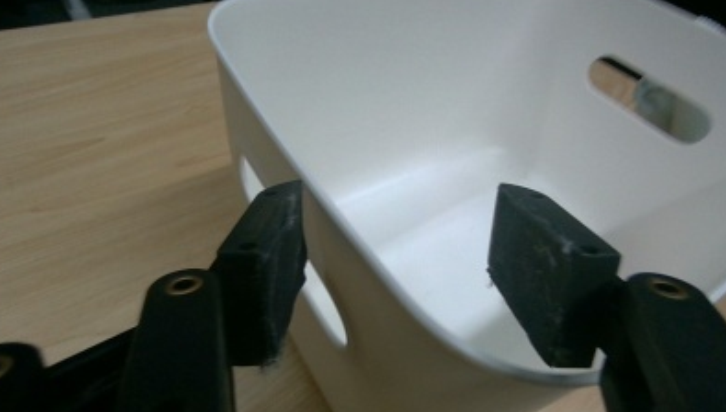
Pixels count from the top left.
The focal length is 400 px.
1. Which is nearer to us in this shot, the spot at pixel (703,68) or the spot at pixel (96,114)?
In the comparison between the spot at pixel (703,68) and the spot at pixel (96,114), the closer to the camera is the spot at pixel (703,68).
2. Now find how far the spot at pixel (335,57) is from the bin @ (414,91). A rough figure will do.
The Euclidean distance from the bin @ (414,91) to the spot at pixel (335,57) measures 7 centimeters.
3. From the spot at pixel (96,114), how far is the spot at pixel (436,118)? A rough figure will do.
The real-world distance between the spot at pixel (96,114) and the spot at pixel (436,118) is approximately 27 centimeters.
4. How far away from the viewer does the bin @ (414,91) sit? A rough figure will do.
From the viewpoint of this photo, the bin @ (414,91) is 28 centimeters away.
